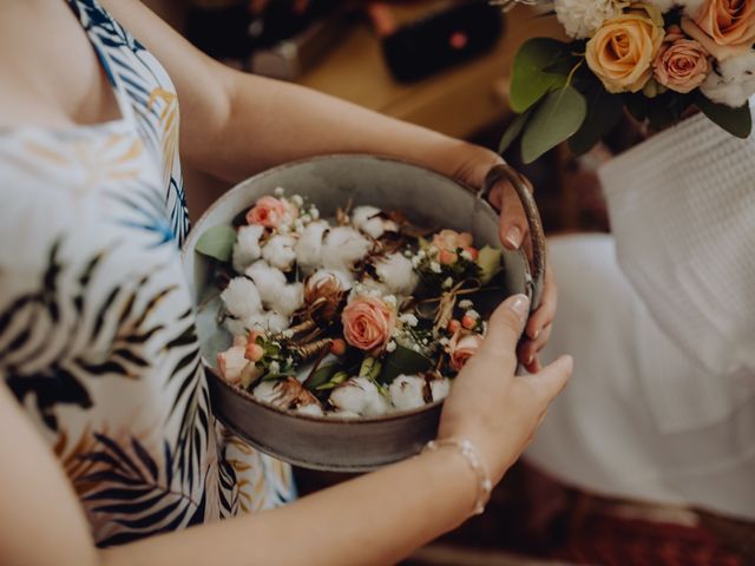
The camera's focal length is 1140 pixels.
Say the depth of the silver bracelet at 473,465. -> 34.1 inches
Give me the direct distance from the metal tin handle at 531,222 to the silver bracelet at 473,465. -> 7.9 inches
